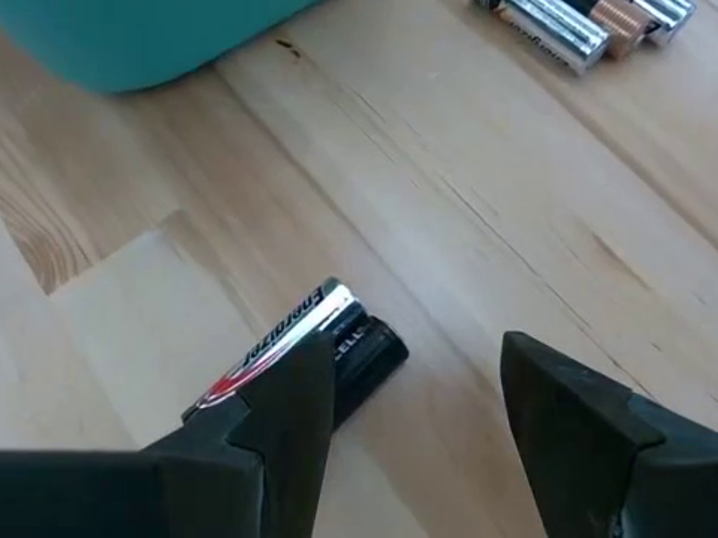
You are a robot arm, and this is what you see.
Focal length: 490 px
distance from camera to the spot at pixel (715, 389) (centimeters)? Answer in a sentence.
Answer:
The spot at pixel (715, 389) sits 11.9 centimeters from the camera.
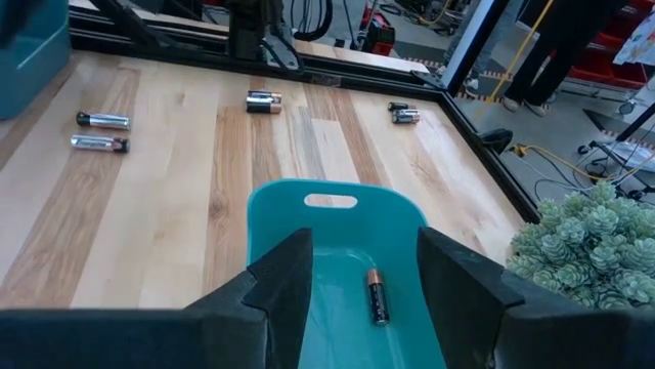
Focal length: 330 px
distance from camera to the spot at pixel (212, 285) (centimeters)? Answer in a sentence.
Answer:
The spot at pixel (212, 285) sits 27.2 centimeters from the camera.
